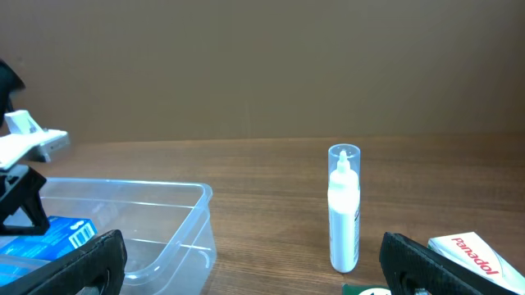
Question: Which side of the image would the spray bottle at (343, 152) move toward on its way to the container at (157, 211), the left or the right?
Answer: Left

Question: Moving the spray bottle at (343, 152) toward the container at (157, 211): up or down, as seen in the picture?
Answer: Down

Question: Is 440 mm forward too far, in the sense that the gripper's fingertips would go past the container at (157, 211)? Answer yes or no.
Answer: Yes

